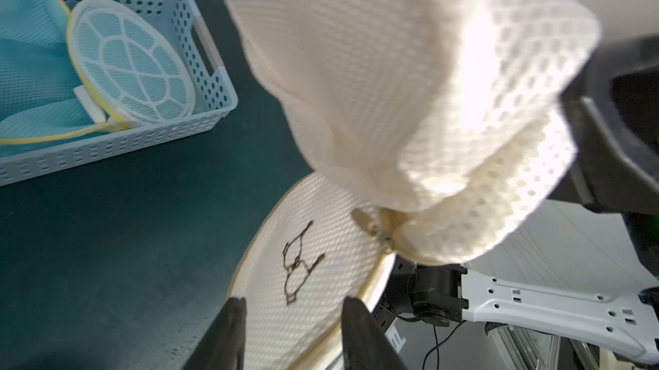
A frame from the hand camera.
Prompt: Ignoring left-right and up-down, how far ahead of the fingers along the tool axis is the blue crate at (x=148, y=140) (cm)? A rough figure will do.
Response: 26

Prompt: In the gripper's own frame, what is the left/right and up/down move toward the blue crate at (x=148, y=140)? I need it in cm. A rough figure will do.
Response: left: 19; down: 5

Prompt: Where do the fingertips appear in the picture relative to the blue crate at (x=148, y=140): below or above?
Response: below

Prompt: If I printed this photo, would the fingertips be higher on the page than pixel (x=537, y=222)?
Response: no

